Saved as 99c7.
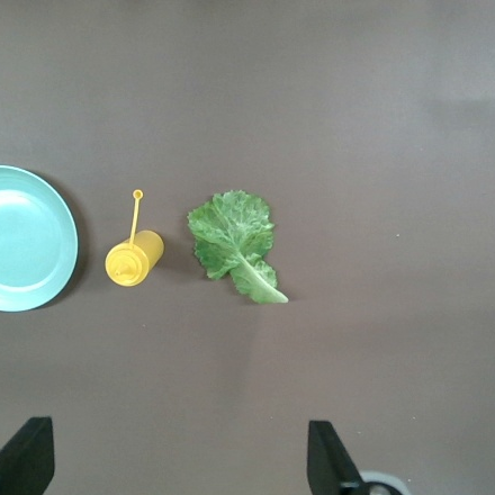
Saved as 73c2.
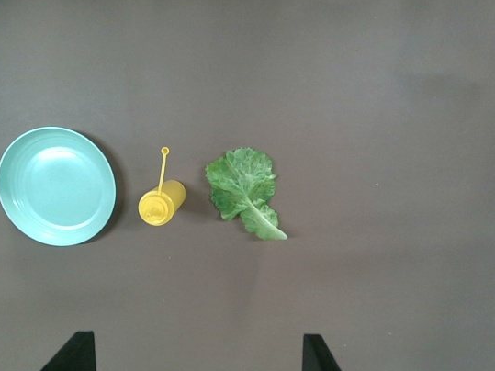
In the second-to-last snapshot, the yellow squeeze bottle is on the left.
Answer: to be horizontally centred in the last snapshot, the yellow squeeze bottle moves right.
